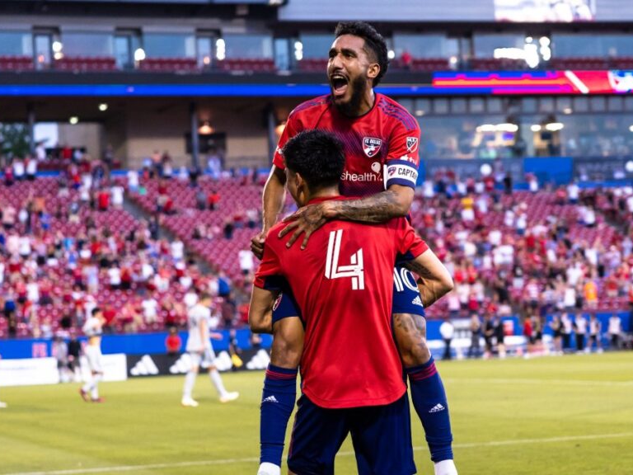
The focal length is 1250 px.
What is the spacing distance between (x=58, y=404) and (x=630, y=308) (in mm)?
24611

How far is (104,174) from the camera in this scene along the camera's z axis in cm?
5268

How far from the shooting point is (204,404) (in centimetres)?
2436

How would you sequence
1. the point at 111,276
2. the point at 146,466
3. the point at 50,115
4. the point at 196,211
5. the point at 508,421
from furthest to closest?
the point at 50,115 > the point at 196,211 > the point at 111,276 > the point at 508,421 > the point at 146,466

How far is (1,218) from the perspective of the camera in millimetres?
45330

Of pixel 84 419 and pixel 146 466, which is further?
pixel 84 419

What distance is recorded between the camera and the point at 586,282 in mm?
47103

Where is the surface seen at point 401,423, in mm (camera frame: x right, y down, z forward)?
(446, 972, 6546)

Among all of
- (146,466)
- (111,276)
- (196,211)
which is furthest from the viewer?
(196,211)

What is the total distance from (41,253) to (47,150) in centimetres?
1437

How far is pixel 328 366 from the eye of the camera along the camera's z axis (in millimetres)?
6410

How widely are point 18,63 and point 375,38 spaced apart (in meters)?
49.3

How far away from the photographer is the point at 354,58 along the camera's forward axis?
23.3 feet

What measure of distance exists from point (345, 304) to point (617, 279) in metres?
43.0

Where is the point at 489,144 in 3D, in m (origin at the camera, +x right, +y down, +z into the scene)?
(8.68, -4.64, 62.82)

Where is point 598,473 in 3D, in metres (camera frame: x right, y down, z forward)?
(2.73, 2.28, 12.16)

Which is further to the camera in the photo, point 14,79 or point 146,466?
point 14,79

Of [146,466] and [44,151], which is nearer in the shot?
[146,466]

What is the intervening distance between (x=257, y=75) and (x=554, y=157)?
16196 mm

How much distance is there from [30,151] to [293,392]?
49.8m

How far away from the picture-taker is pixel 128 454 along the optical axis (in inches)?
615

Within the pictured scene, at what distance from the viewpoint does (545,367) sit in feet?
111

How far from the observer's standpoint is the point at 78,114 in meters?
60.8
